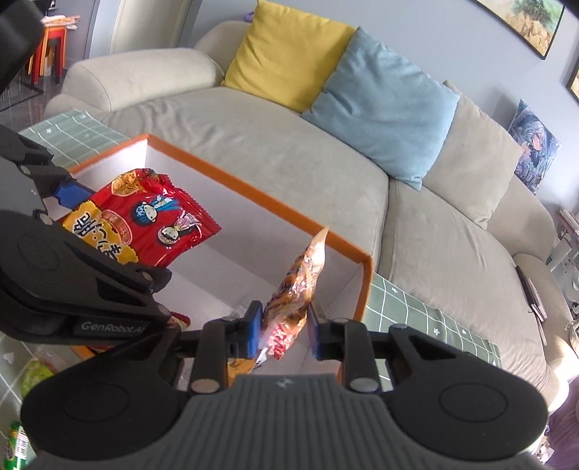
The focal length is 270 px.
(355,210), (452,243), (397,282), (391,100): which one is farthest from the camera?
(391,100)

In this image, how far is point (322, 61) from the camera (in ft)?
2.522

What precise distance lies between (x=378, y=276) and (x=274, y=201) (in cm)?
25.7

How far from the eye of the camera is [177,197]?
7.33 inches

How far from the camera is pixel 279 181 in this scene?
1.697ft

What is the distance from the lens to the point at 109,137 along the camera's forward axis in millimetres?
430

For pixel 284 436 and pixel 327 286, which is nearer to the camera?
pixel 284 436

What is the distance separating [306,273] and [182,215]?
3.82 inches

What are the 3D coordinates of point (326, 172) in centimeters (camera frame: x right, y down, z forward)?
(9.4, -16.2, 60.1)

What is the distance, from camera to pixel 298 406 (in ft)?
0.161

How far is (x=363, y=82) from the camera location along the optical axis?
71.9 cm

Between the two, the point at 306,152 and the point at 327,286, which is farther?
the point at 306,152

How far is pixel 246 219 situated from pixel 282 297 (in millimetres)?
167

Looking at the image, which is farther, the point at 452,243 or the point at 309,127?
the point at 309,127

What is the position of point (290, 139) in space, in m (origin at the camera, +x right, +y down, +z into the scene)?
(0.012, -0.263, 0.652)

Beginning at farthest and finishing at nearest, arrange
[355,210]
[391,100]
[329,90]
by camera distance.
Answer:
1. [329,90]
2. [391,100]
3. [355,210]

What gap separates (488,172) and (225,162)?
897mm

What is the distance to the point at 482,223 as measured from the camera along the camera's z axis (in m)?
0.828

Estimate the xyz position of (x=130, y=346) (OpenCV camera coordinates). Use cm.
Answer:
(-5.2, 3.5, 7.6)

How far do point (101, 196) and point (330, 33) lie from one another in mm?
936

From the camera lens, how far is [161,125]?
52.1 cm

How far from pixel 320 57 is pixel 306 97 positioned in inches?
6.36

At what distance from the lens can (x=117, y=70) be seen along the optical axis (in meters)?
0.553
